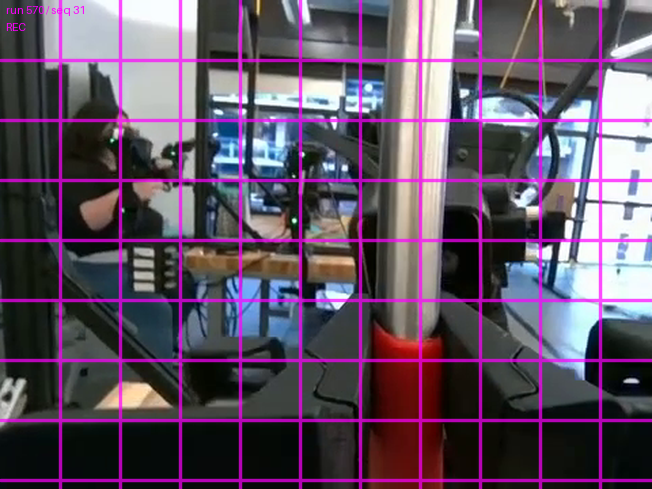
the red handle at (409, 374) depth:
82 millimetres
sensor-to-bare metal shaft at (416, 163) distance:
81 millimetres
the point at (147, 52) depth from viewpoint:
2347 millimetres
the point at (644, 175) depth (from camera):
4357 millimetres
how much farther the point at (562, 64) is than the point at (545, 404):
4088 millimetres
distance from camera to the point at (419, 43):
79 millimetres
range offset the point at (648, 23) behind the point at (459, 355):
3682 millimetres
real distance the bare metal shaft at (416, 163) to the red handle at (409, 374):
39 millimetres
